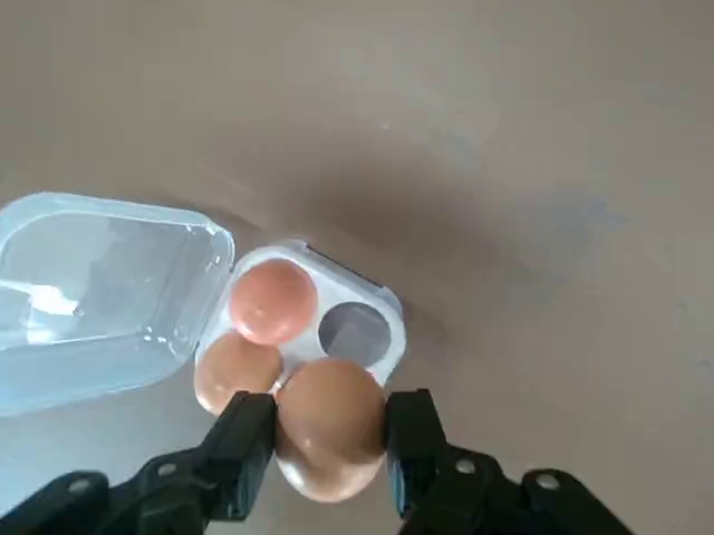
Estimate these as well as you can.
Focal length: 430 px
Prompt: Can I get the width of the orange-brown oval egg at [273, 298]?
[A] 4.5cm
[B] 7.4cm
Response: [A]

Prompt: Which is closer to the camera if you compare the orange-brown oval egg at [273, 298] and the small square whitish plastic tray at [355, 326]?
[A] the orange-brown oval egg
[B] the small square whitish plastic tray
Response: [A]

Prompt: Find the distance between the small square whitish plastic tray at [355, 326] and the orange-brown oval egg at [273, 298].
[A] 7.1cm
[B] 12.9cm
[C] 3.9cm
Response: [A]

